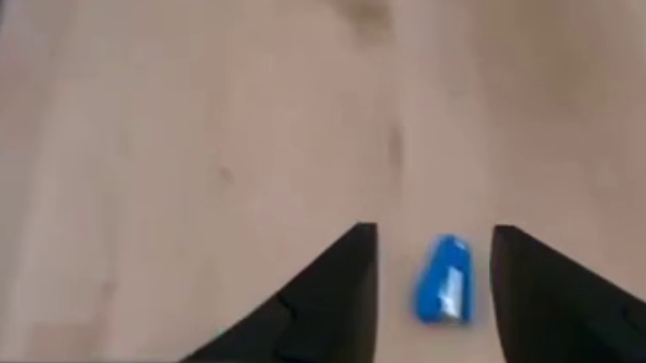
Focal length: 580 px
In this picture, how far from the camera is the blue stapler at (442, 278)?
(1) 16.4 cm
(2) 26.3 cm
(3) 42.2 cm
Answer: (2) 26.3 cm
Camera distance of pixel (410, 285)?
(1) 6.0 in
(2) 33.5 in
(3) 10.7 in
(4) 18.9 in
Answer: (3) 10.7 in
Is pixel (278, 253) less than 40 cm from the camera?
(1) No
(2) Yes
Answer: (2) Yes
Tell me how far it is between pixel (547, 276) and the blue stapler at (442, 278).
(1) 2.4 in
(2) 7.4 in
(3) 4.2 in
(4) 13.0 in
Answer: (2) 7.4 in
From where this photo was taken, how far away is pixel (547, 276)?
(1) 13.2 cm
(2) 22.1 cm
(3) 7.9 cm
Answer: (3) 7.9 cm
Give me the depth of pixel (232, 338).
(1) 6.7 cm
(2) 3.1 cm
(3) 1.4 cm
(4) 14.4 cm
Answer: (1) 6.7 cm
